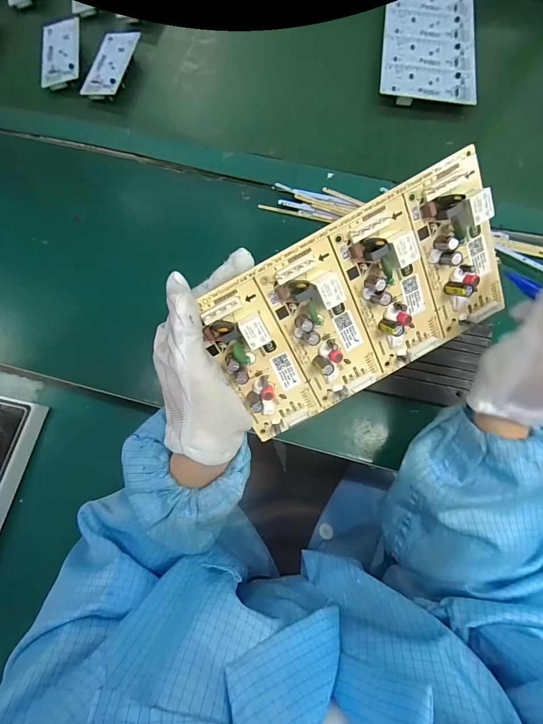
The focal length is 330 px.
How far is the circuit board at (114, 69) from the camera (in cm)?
47.3
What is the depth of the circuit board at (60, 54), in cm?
48.2
